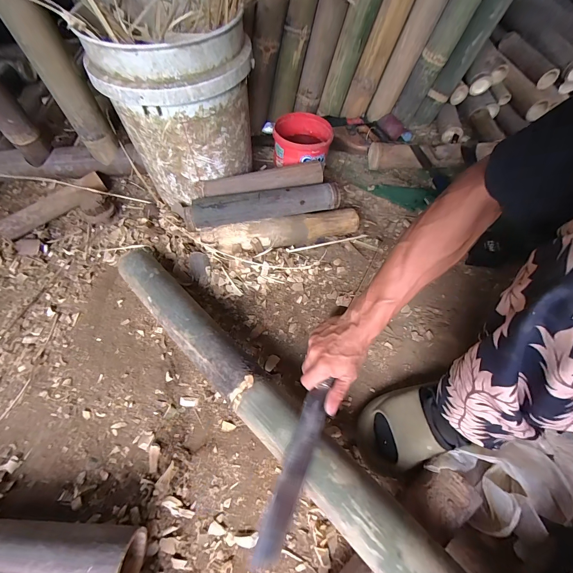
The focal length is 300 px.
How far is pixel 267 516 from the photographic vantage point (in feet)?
1.150

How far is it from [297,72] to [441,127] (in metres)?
0.492

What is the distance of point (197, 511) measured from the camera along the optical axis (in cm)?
45.0

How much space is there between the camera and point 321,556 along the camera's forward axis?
41.4cm

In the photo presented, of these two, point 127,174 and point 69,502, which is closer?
point 69,502

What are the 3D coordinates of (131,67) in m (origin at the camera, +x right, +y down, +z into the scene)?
(-0.246, -0.347, 0.476)

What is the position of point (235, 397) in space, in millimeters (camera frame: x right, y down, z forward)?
(-75, 164, 445)

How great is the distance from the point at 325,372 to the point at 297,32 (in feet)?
2.669

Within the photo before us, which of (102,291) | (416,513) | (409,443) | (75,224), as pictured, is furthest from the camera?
(75,224)

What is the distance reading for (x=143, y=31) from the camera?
524mm

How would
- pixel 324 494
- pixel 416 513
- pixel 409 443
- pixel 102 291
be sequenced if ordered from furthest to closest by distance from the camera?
1. pixel 102 291
2. pixel 409 443
3. pixel 416 513
4. pixel 324 494

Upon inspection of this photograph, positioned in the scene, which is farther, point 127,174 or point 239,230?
point 127,174

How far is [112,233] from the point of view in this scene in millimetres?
730

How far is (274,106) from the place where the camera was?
898 millimetres

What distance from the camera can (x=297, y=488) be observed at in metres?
0.364

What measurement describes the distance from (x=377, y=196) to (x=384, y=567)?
28.60 inches

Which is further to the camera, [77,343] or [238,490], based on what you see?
[77,343]

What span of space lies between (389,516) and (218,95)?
683 millimetres

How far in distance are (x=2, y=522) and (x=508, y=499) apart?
0.684m

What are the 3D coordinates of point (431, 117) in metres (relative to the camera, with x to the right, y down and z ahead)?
(0.463, -0.540, 0.962)

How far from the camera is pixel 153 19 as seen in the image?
0.584 meters

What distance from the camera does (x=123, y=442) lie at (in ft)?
1.618

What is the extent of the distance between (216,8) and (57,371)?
718mm
